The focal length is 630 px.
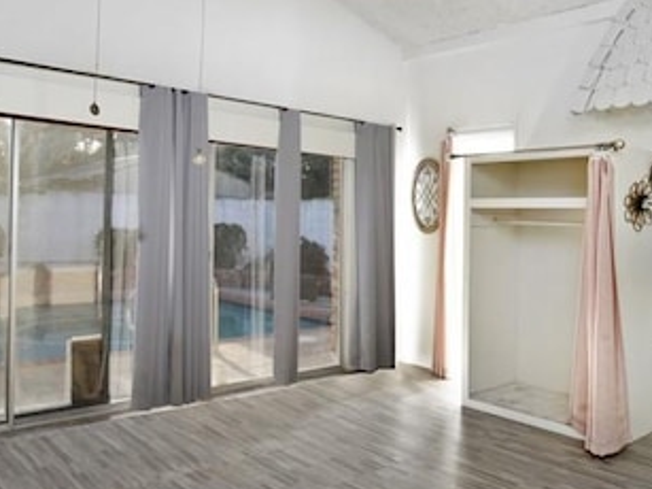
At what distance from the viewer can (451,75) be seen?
6.09 metres

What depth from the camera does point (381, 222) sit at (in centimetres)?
628

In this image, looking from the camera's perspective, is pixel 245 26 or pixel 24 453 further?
pixel 245 26

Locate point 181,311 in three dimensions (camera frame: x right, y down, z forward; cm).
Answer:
(-106, 50, 532)

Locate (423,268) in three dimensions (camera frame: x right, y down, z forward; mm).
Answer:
(1026, 245, 6455)

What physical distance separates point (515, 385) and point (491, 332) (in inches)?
21.9

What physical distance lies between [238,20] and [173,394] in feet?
10.3

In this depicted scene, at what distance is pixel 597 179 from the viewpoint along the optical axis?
3.92m

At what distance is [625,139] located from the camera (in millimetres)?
4604

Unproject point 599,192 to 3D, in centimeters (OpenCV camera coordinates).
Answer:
(182, -34, 392)

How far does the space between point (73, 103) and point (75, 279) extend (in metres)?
1.30

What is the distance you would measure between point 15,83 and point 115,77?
623mm

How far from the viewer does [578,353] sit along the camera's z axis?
4.19 m

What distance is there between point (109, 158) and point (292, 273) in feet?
5.63

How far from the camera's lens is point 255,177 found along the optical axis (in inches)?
232

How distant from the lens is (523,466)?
3843 millimetres

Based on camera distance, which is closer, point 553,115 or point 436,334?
point 553,115

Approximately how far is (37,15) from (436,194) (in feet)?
11.7

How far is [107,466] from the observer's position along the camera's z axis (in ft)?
14.2

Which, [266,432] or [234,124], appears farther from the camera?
[234,124]

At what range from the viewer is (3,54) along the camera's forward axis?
4753 mm
